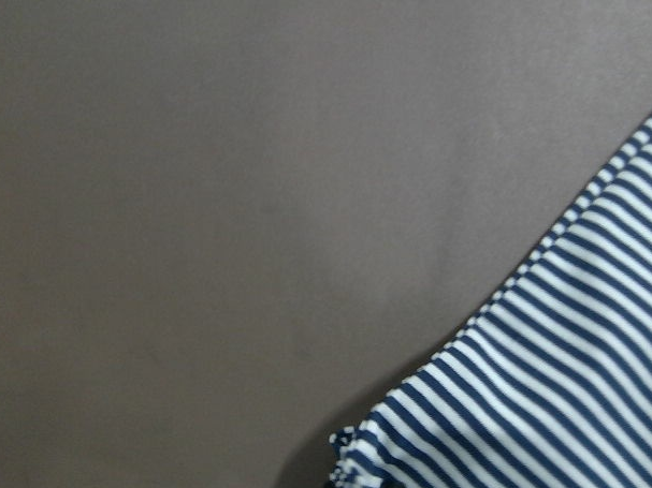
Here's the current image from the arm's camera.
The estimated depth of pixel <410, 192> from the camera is 18 centimeters.
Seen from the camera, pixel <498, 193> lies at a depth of 18 centimeters.
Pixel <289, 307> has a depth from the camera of 18 centimeters.
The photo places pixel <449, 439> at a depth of 18 centimeters.
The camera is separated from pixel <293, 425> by 18 centimeters.
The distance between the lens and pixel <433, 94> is 18 centimeters.
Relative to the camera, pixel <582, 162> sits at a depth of 19 centimeters.
